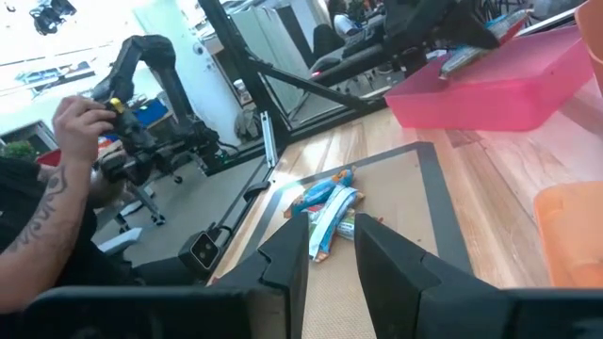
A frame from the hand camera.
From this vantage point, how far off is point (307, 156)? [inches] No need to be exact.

27 inches.

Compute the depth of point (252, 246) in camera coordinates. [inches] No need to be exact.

19 inches.

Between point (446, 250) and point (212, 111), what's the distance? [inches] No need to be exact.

138 inches.

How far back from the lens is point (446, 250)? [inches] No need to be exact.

12 inches.

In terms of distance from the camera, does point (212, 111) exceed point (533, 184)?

Yes.

